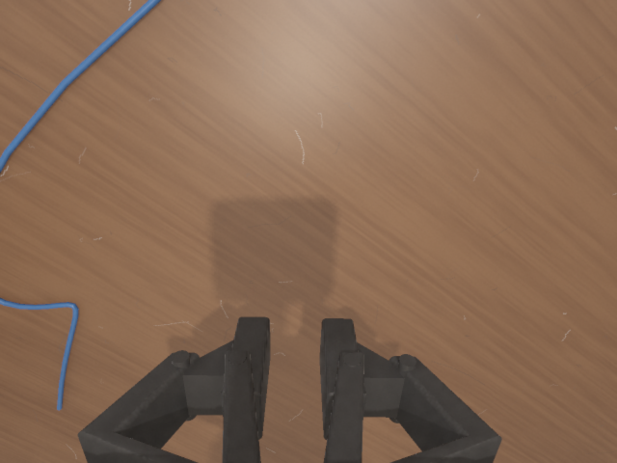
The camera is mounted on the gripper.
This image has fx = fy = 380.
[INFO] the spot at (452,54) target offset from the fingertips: 3 in to the right, 3 in up and 3 in forward
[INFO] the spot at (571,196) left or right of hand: right
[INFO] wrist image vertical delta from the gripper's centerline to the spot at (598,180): 1 in up
